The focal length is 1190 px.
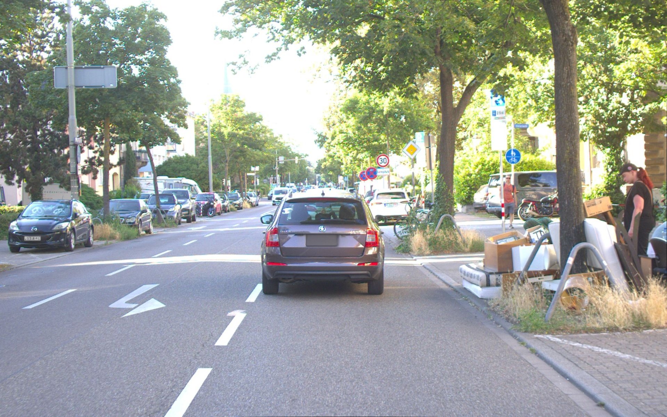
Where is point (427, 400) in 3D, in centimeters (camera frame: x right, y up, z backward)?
(70, -142, -870)

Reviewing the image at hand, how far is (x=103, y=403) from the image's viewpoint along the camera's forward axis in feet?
28.0

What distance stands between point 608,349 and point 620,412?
2.98m

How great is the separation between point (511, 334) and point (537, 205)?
33.3 m

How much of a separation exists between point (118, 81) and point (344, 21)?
13.2 metres

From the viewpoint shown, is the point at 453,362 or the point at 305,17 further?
the point at 305,17

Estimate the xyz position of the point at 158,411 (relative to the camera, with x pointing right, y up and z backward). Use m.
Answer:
(-1.19, -1.41, -8.16)

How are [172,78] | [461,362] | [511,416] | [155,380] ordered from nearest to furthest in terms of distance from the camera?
[511,416] < [155,380] < [461,362] < [172,78]

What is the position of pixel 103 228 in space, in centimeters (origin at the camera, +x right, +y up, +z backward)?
(-778, -83, -4073)

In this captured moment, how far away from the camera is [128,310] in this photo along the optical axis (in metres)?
15.0

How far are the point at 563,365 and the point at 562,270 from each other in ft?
16.5

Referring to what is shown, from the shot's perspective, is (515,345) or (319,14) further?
(319,14)

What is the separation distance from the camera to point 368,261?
15738mm

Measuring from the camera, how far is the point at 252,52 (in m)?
31.6

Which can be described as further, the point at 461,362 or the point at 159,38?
the point at 159,38

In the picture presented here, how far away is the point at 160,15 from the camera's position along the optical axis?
42.7 m

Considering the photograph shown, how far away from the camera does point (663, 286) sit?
12.2 metres

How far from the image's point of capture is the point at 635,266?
12.8m

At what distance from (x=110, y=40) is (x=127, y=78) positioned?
4.69 meters

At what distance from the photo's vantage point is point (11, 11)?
25054mm

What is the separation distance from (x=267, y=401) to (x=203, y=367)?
73.6 inches

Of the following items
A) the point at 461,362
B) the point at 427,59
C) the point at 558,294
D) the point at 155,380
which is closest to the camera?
the point at 155,380

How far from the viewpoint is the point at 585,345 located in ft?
37.4
